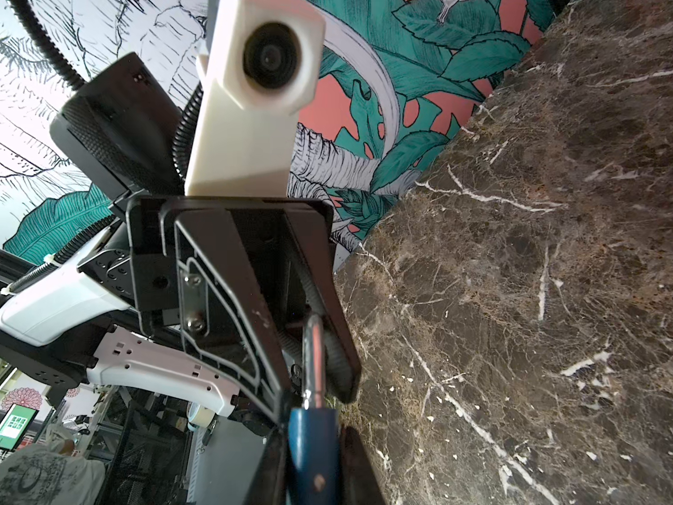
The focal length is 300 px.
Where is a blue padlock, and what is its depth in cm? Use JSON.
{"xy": [311, 462], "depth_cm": 7.1}
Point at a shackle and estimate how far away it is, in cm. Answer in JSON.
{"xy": [313, 347], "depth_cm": 8.5}
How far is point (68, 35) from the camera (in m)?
0.469
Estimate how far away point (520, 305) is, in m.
0.336
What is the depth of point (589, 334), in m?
0.277
